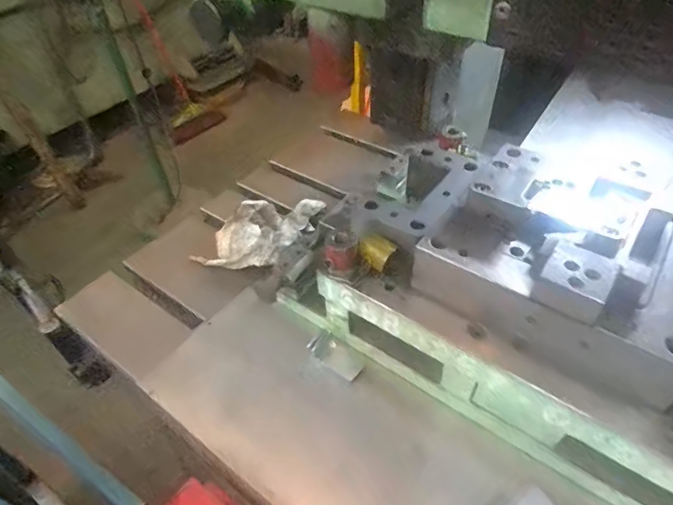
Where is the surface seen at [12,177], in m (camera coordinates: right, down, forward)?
(-1.723, -0.399, 2.420)

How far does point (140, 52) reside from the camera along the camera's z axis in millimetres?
2483

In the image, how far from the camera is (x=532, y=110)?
115.0 centimetres

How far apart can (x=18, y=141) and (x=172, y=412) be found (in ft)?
7.514

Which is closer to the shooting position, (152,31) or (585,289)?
(585,289)

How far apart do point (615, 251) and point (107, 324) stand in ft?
2.399

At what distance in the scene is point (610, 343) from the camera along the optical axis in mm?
427

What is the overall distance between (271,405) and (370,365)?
14.2cm

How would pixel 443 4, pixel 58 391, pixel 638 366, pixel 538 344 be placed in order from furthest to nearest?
pixel 58 391 → pixel 538 344 → pixel 638 366 → pixel 443 4

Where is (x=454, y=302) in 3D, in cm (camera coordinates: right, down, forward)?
(13.5, 5.7, 52.3)

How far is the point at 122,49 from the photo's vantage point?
7.622ft

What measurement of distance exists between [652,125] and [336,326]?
94.5 centimetres

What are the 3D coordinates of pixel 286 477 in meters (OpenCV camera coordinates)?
(-0.060, 0.267, 0.541)

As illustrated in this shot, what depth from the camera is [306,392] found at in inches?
23.90

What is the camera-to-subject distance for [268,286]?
64.1cm

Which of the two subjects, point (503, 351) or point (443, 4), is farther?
point (503, 351)

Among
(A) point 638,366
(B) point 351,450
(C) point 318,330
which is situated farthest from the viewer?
(C) point 318,330

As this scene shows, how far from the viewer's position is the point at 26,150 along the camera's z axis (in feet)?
7.633

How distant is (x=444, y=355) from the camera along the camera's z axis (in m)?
0.526

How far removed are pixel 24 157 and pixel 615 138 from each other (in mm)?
2632

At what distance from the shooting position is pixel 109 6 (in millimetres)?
2087

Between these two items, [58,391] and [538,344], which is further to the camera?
[58,391]

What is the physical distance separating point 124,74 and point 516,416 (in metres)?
2.649
